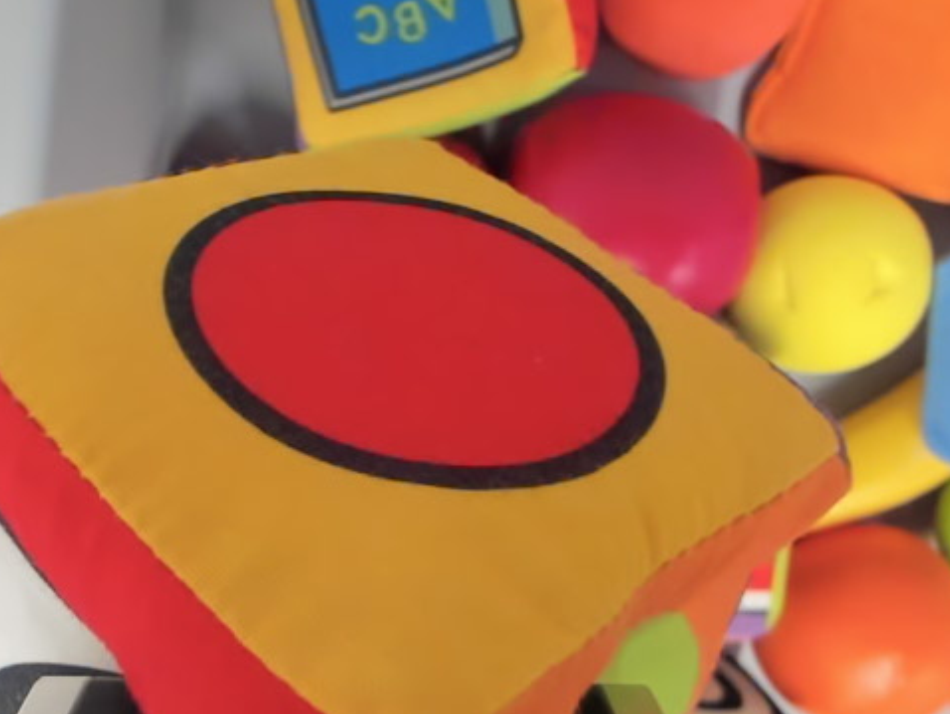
In this shot, the vertical image direction of the orange ball at <871, 643> with respect to the yellow ball at <837, 289> is down.
Centring the yellow ball at <837, 289> horizontally in the photo means moving it to the left.
